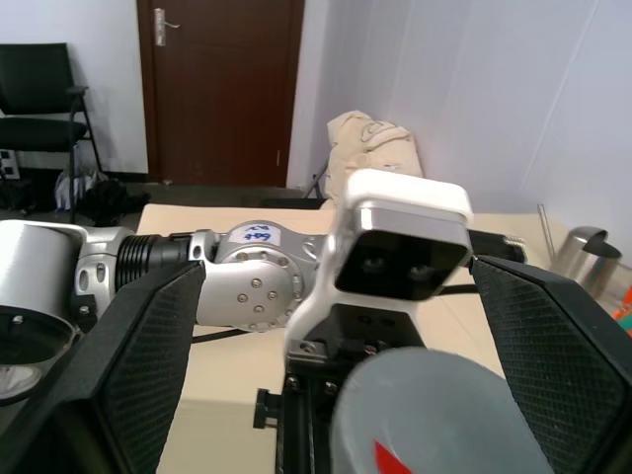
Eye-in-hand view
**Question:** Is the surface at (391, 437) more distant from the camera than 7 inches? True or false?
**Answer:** False.

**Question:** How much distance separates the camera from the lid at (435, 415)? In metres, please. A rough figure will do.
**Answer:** Around 0.09 metres.

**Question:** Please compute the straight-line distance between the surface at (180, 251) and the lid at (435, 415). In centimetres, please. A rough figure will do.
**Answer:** Around 18 centimetres.

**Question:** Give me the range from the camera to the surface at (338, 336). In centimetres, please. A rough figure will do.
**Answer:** Around 15 centimetres.

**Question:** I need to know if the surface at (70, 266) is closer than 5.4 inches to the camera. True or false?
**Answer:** False.

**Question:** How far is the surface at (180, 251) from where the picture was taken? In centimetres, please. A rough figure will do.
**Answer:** Around 23 centimetres.

